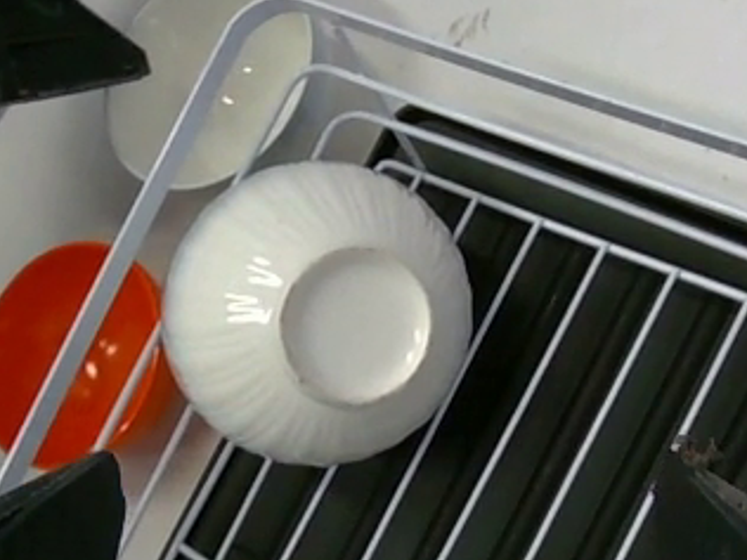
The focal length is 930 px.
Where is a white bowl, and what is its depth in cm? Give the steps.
Location: (315, 310)
Endpoints: (164, 314), (469, 314)
Apparent span = 469 - 164 = 305 px
Real span ≈ 10.9 cm
Distance from the camera = focal length × real span / apparent span = 930 × 10.9 / 305 = 33.2 cm
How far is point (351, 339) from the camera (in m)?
0.31
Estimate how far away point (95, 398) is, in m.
0.47
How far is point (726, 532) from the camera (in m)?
0.11
